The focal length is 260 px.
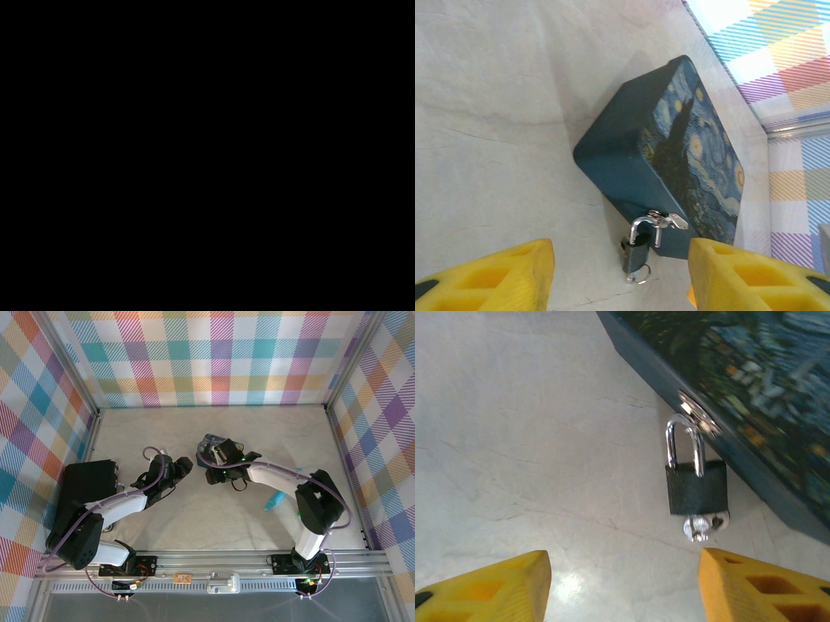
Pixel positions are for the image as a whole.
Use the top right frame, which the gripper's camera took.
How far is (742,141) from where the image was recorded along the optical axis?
56.6 cm

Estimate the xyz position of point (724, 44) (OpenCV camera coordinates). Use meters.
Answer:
(0.216, -0.230, 0.515)

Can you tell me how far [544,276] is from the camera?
0.083 m

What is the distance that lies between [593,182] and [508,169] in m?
0.077

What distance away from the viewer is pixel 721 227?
9.55 inches

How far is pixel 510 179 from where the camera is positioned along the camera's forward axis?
0.576 feet

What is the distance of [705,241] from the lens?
0.278ft

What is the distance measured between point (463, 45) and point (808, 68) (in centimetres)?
64.7

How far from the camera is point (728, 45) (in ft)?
1.698

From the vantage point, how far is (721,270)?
67 millimetres

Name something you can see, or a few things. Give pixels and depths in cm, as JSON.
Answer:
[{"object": "blue painted tin", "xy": [674, 155], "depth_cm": 19.5}]

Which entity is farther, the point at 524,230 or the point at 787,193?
the point at 787,193

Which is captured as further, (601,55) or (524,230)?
(601,55)

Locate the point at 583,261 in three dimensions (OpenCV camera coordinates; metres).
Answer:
(-0.029, 0.088, 0.212)

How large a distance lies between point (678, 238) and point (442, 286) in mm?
198

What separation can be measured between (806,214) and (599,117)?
2.234ft

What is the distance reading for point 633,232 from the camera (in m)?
0.227

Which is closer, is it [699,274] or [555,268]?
[699,274]
